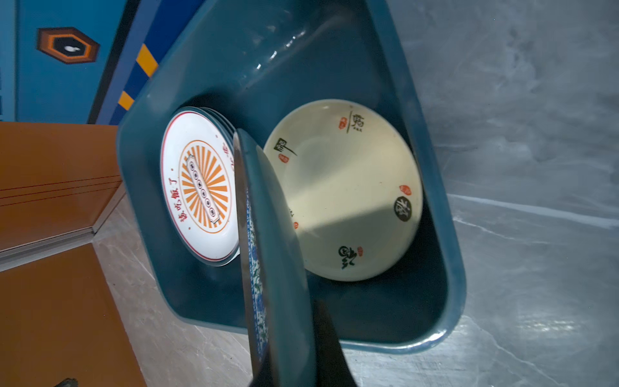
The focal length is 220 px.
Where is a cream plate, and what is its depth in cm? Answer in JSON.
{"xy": [338, 155], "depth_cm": 19.4}
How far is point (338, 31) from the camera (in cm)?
17.5
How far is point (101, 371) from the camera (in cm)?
63.6
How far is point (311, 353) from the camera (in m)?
0.066
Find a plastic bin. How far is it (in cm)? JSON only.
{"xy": [261, 57], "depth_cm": 20.9}
